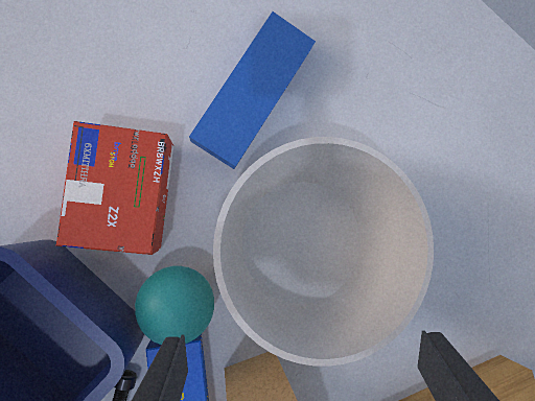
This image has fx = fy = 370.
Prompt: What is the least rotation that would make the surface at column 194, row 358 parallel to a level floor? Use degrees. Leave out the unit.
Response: 1

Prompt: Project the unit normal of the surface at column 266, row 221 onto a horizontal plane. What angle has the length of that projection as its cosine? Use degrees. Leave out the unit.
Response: 90

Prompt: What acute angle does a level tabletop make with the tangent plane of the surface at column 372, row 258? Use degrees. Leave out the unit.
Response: 68

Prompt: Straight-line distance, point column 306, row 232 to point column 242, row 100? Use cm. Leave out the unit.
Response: 9.1

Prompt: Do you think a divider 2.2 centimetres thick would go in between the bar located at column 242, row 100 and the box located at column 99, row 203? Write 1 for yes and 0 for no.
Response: 0

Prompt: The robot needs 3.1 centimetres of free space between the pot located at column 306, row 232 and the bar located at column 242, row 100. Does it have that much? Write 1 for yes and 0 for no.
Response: 0

